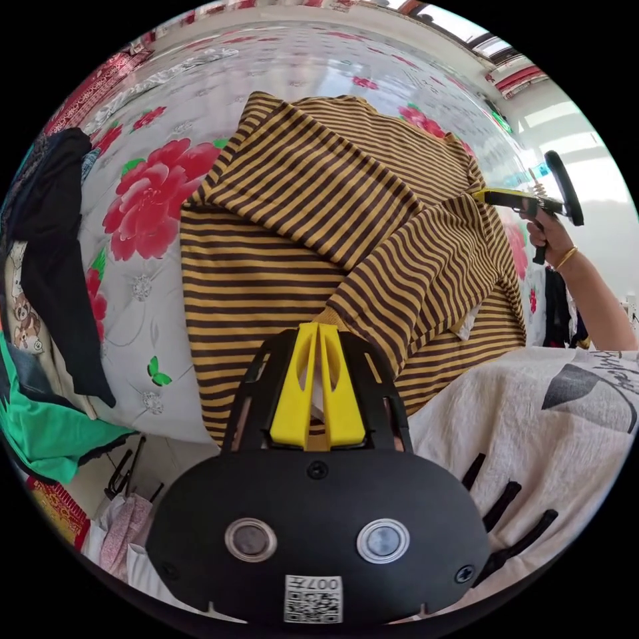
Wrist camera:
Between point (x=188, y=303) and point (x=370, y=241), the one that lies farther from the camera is point (x=370, y=241).
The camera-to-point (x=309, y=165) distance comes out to 16.9 cm.
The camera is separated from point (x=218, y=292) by 17.0 cm.
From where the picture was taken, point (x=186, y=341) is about 17.0 cm away.
